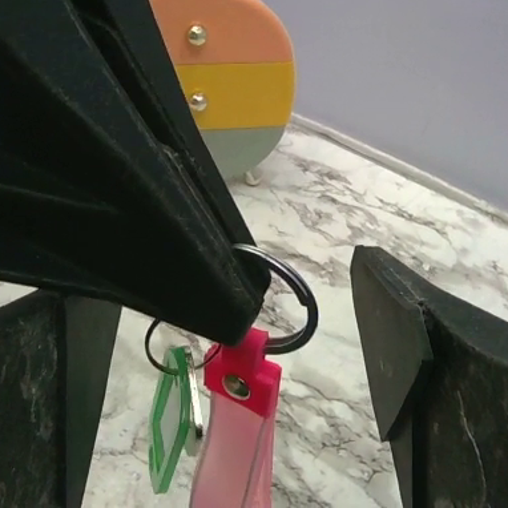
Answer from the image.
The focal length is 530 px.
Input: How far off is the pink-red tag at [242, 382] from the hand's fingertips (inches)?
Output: 1.5
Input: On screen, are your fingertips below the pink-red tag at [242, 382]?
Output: no
